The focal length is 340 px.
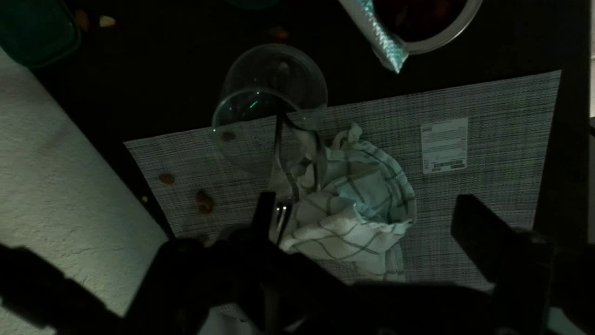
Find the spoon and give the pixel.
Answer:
(319, 163)

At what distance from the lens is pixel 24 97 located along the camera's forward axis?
33.7 centimetres

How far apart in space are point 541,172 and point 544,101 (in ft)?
0.27

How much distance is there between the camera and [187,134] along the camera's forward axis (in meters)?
0.37

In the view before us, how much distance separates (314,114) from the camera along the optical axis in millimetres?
332

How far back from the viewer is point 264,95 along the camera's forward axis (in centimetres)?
32.8

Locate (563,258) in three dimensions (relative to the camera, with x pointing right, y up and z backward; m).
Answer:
(0.087, -0.030, -0.113)

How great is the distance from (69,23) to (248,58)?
17.8 cm

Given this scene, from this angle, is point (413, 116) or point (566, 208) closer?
point (413, 116)

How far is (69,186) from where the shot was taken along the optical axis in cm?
35.2

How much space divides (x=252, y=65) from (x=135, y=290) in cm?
30.0

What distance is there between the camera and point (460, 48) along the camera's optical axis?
0.30 metres

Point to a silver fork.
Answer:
(280, 209)

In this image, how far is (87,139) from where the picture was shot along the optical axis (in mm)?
390

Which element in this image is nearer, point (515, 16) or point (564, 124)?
point (515, 16)

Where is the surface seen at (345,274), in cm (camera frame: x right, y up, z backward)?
(6.2, -14.6, -47.4)

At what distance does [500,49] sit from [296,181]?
0.742 feet

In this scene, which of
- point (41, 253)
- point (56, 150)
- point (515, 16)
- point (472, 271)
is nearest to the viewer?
point (515, 16)

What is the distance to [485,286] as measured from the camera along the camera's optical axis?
0.46 metres
